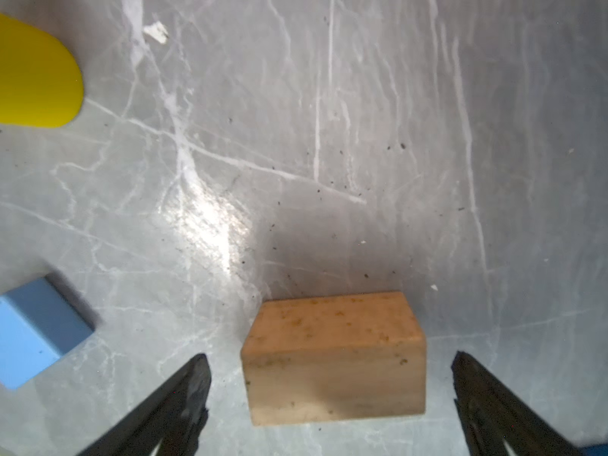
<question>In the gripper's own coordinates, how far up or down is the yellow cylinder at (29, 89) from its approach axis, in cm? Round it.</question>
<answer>Up: 9 cm.</answer>
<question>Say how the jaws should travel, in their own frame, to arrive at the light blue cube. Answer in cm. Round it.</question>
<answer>Left: 11 cm, up: 1 cm and forward: 1 cm.</answer>
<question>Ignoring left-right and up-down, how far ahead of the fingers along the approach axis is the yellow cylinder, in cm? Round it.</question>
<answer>2 cm.</answer>
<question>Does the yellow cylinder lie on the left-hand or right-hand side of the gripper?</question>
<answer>Left.</answer>
